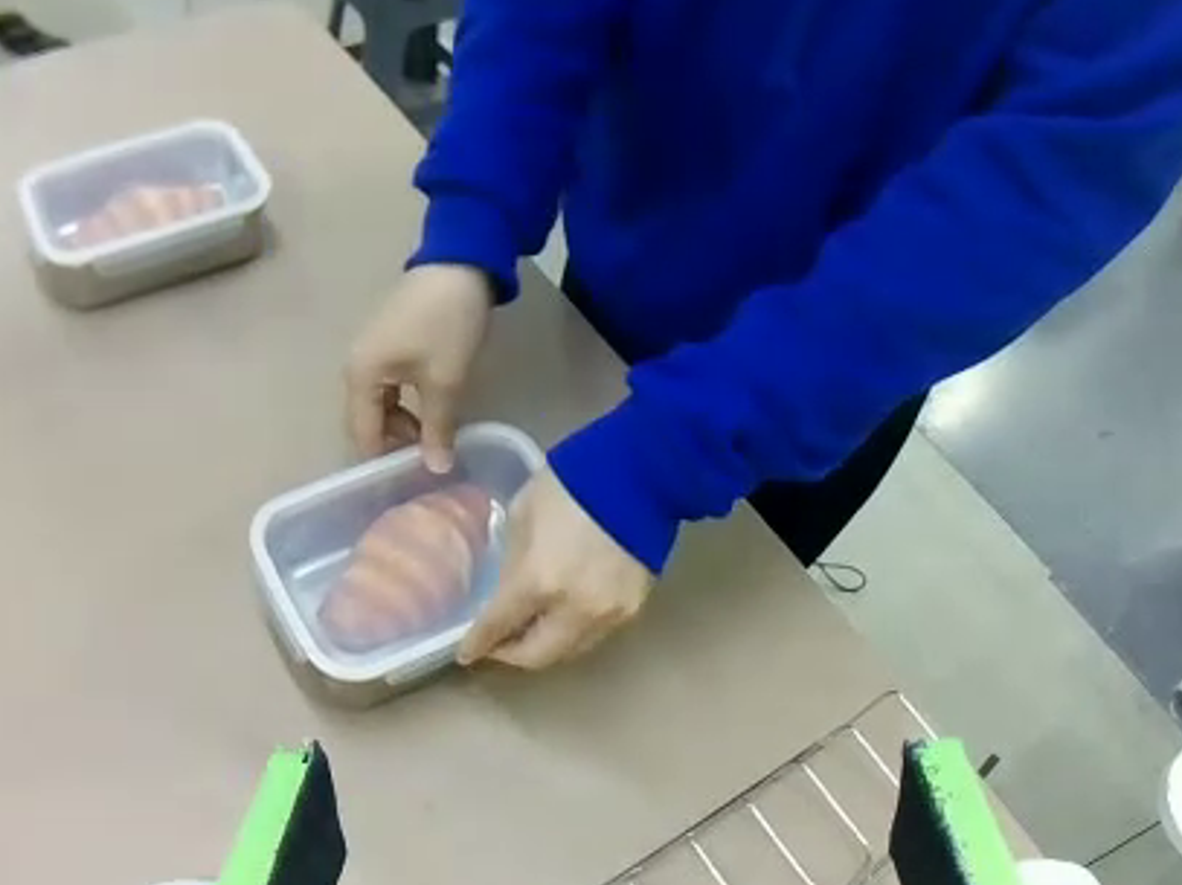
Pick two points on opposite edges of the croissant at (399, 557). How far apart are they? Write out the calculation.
Real span: about 6.8 cm
Edges: (369, 527), (449, 607)
Span in the image = sqrt((449 - 369)^2 + (607 - 527)^2) = 113 px
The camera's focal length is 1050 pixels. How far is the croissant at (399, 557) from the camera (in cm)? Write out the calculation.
Depth = focal length * real span / span in the image = 1050 * 6.8 / 113 = 63.2 cm
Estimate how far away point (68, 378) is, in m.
0.722
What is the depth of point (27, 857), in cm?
50.6
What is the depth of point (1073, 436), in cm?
210.1
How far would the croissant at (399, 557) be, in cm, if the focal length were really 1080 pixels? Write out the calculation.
Depth = focal length * real span / span in the image = 1080 * 6.8 / 113 = 65.0 cm
